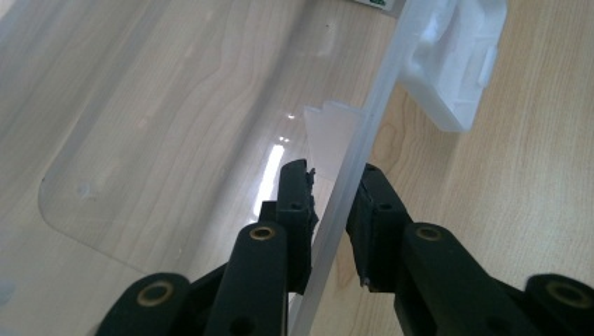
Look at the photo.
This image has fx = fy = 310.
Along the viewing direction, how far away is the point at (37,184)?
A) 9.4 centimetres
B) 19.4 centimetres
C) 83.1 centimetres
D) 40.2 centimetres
B)
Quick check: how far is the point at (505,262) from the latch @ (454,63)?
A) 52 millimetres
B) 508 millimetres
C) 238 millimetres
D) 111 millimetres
D)
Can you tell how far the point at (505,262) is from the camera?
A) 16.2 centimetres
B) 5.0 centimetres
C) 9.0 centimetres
A)
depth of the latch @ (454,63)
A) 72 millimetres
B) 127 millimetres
B)
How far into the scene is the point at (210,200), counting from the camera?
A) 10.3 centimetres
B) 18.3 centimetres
B)
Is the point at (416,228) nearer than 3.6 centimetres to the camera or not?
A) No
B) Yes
A)
